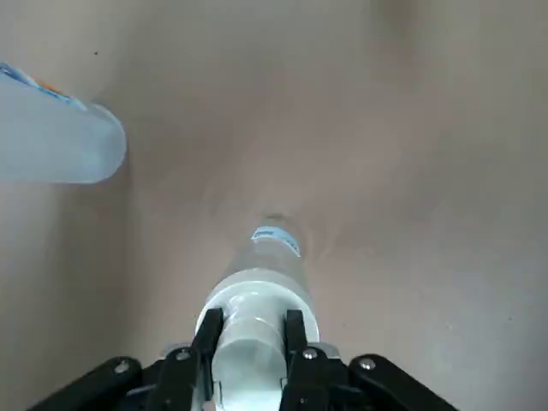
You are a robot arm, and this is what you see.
Question: The point at column 389, row 62 is how far from the camera in inches? Round it.
Answer: 14 inches

Question: The drink bottle @ column 61, row 136 is how far from the camera in inches? Round it.
Answer: 10 inches

Question: The point at column 236, row 383 is how far from the camera in inches? Round it.
Answer: 5 inches

Question: The point at column 502, row 219 is how far from the camera in inches? Round it.
Answer: 15 inches

Question: The point at column 104, row 195 is how far from the camera in inches? Round it.
Answer: 14 inches

Question: The point at column 452, row 342 is how far from the camera in inches? Round it.
Answer: 15 inches

